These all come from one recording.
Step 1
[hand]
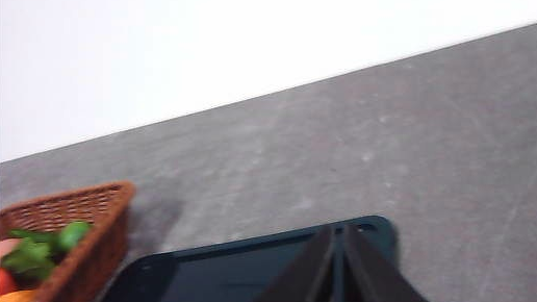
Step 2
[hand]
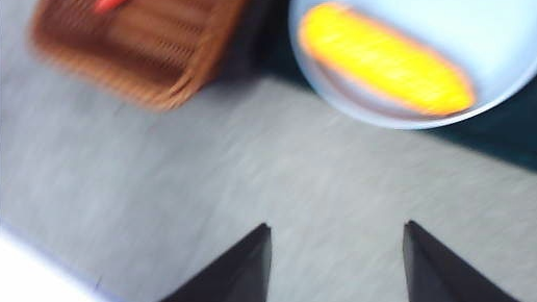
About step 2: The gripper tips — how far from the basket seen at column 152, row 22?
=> Around 385 millimeters, I'd say.
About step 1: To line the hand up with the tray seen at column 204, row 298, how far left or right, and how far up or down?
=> Shift it 110 millimeters left and 204 millimeters down.
